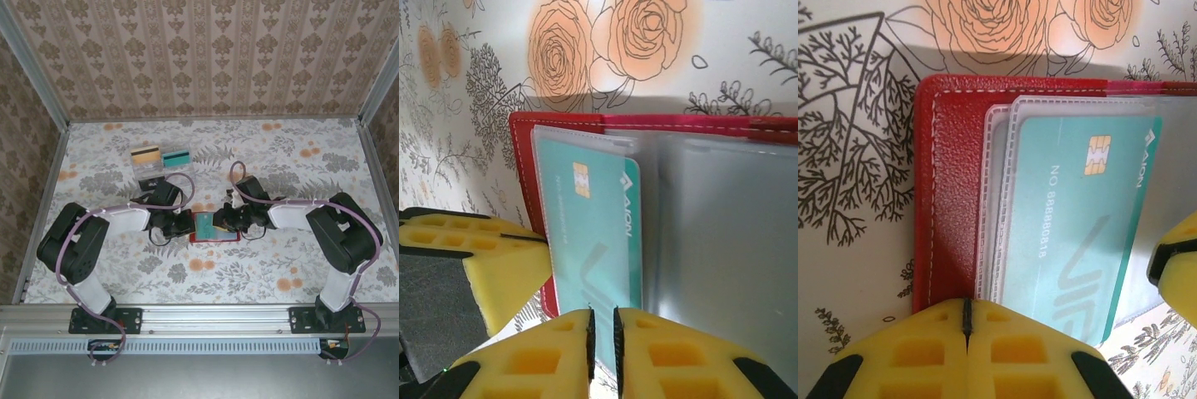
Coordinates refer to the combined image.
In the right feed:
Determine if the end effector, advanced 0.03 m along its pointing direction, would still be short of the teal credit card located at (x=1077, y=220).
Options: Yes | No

No

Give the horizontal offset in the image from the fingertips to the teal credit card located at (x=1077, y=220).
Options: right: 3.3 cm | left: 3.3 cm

right: 3.3 cm

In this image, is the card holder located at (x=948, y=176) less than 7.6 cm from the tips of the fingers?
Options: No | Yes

Yes

